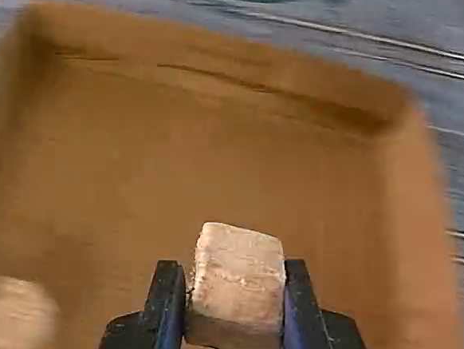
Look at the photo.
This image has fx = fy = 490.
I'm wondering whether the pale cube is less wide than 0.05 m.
yes

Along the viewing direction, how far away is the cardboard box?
0.228 m.

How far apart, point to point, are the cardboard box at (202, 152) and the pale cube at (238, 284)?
Roughly 0.125 m in a straight line.

